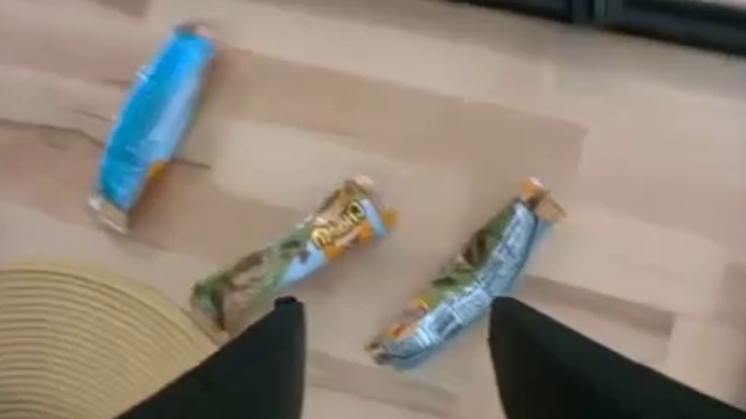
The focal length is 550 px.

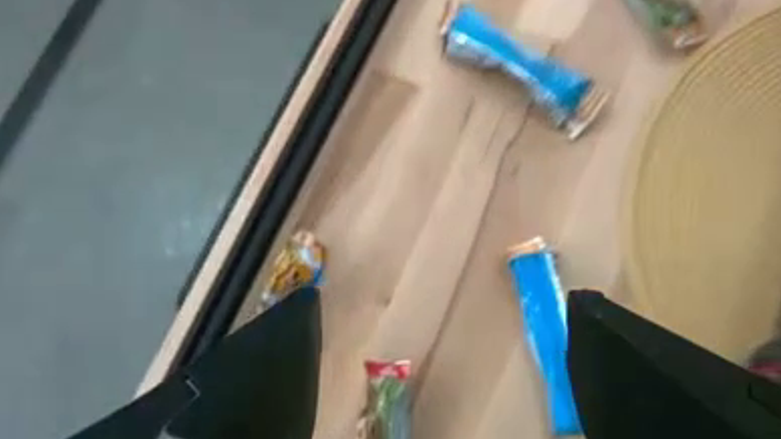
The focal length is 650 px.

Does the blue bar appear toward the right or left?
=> right
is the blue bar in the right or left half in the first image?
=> left
